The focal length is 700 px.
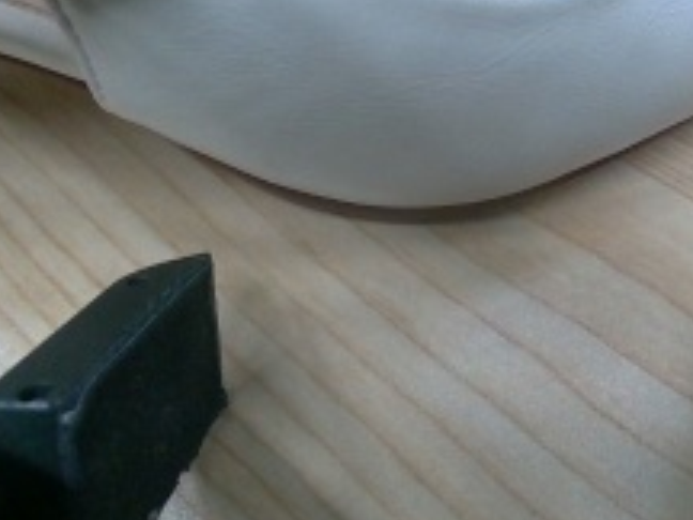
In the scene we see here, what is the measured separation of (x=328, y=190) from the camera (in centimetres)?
10.3

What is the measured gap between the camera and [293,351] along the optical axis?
0.107m

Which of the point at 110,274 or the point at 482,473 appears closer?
the point at 482,473

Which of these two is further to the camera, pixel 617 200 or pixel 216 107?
pixel 617 200

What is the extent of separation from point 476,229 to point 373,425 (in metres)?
0.036

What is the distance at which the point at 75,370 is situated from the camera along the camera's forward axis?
66 millimetres

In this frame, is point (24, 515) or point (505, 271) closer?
point (24, 515)

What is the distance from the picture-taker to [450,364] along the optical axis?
103 mm

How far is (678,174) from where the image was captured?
4.50 inches

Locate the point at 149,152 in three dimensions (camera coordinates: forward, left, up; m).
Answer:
(0.127, 0.034, 0.019)

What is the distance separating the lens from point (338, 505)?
0.314 ft

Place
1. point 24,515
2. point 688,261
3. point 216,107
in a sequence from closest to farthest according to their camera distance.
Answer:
point 24,515
point 216,107
point 688,261

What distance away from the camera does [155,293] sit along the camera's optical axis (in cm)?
8.0

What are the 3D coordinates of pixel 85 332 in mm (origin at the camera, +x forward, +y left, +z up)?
(73, 26, -7)

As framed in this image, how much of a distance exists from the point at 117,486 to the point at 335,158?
47 millimetres

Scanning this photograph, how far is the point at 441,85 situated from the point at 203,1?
2.8 centimetres

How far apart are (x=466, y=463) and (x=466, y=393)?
0.010 meters

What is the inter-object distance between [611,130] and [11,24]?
0.253ft

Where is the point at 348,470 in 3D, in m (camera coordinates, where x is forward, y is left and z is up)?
(0.098, 0.000, -0.029)

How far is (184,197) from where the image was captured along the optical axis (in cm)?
12.2

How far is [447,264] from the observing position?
0.364 feet

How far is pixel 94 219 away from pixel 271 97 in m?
0.052

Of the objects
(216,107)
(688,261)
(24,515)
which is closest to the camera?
(24,515)
